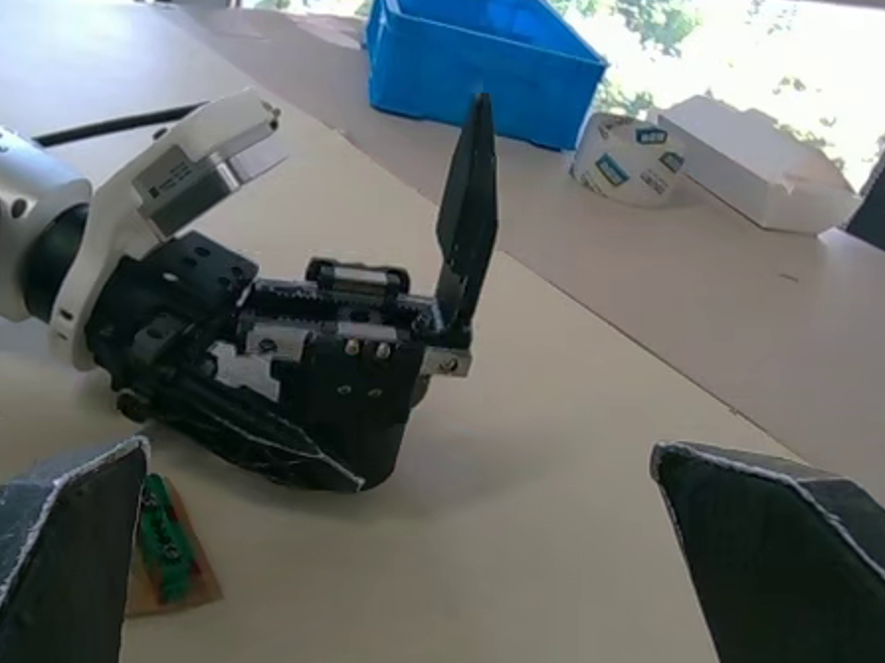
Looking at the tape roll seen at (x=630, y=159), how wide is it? 8.0 cm
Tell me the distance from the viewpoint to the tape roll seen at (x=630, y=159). 59.1 cm
